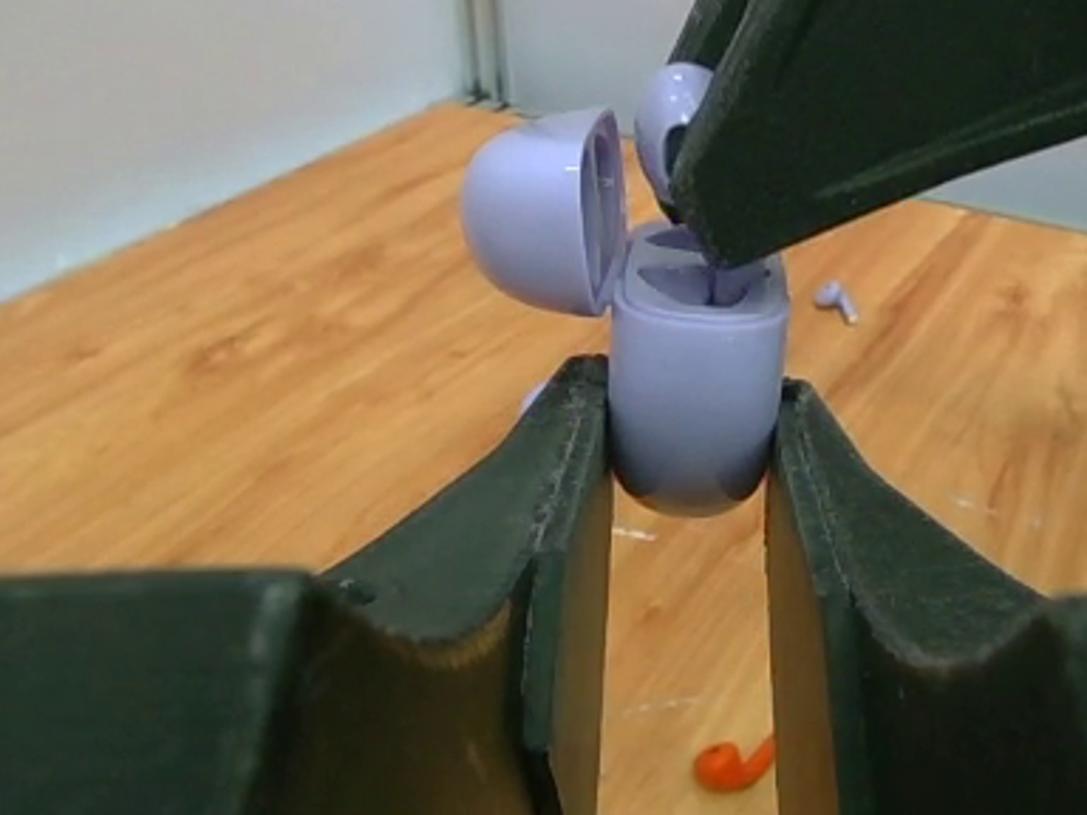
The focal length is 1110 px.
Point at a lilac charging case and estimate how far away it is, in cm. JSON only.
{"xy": [544, 210], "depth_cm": 12.0}
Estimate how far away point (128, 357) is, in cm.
57.4
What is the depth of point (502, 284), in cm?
12.7
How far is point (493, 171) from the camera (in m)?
0.124
